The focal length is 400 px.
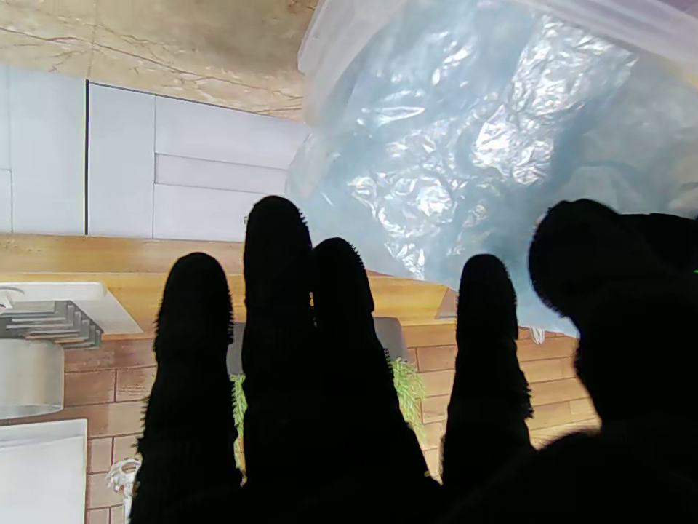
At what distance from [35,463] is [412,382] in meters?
0.344

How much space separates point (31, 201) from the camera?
33.1 centimetres

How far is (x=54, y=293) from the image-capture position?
13.41 inches

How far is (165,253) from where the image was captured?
37.3cm

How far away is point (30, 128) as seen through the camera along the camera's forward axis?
0.325 m

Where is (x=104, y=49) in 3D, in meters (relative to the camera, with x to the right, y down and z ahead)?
(-0.166, -0.144, 0.275)

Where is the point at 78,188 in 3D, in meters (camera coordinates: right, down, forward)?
(-0.228, -0.062, 0.343)

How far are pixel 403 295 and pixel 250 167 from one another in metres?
0.217

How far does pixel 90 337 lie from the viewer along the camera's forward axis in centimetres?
35.0

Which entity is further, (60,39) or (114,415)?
(114,415)

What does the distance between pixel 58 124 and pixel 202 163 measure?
0.368 feet

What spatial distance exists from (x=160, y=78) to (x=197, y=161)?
0.260ft

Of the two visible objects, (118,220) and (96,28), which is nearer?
(96,28)

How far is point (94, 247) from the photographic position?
352 mm

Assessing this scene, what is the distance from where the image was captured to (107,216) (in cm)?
35.3

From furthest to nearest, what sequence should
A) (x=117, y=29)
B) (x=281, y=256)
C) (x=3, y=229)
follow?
(x=3, y=229) > (x=117, y=29) > (x=281, y=256)

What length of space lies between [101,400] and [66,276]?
0.109 metres

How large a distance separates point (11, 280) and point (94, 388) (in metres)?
0.110

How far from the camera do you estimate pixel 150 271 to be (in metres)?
0.369

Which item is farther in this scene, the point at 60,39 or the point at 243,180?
the point at 243,180

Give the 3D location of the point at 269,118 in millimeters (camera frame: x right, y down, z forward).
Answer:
(-78, -142, 394)

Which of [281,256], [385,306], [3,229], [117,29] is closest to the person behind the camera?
[281,256]

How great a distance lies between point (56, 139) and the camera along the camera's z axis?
1.090ft
